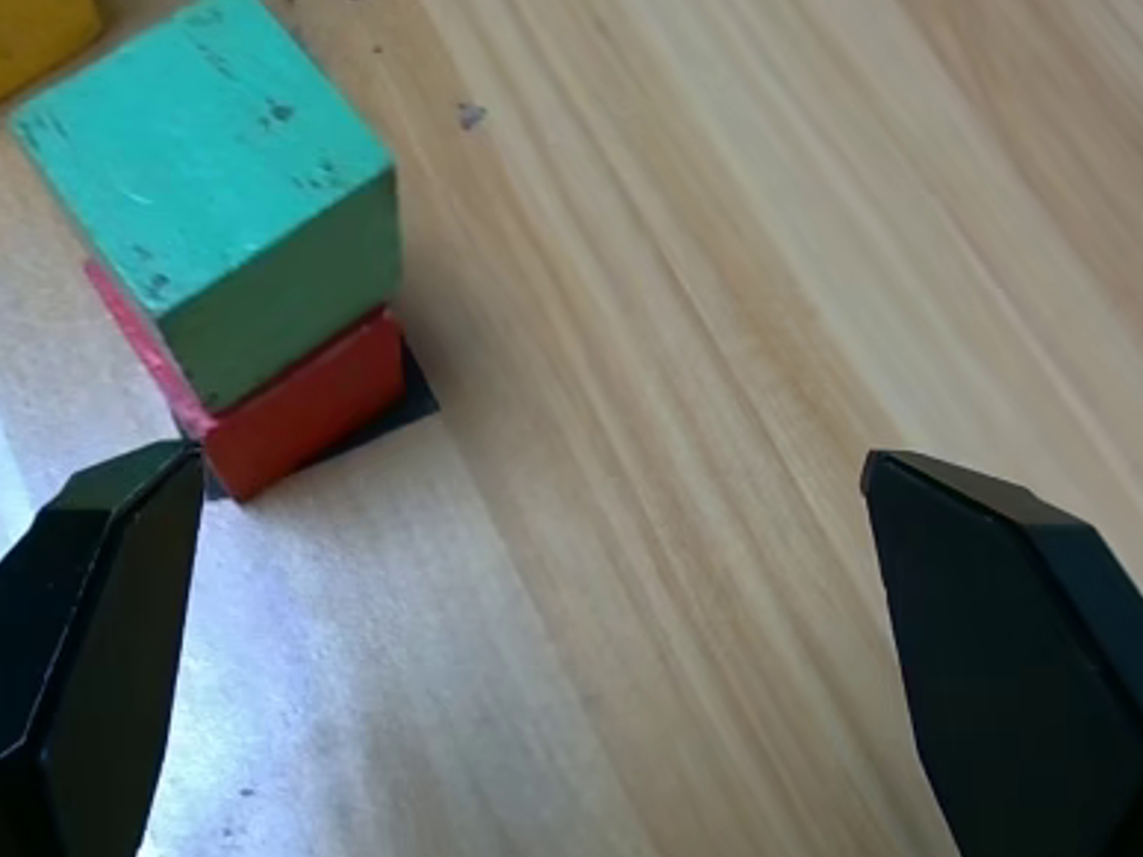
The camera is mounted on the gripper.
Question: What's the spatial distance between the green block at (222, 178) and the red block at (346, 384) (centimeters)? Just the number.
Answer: 5.8

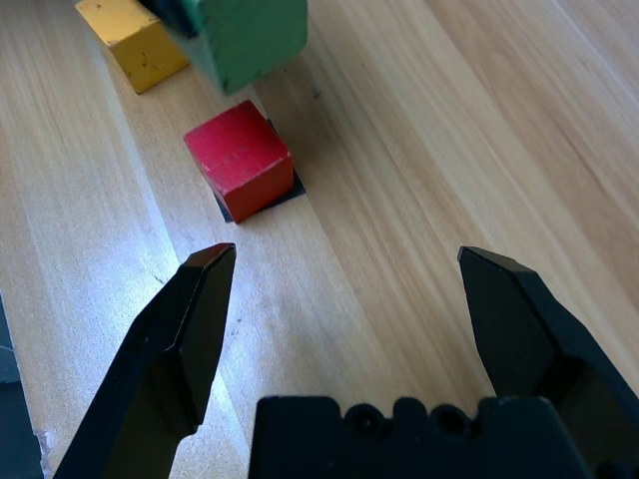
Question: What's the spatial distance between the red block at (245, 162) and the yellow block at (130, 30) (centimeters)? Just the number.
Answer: 10.8

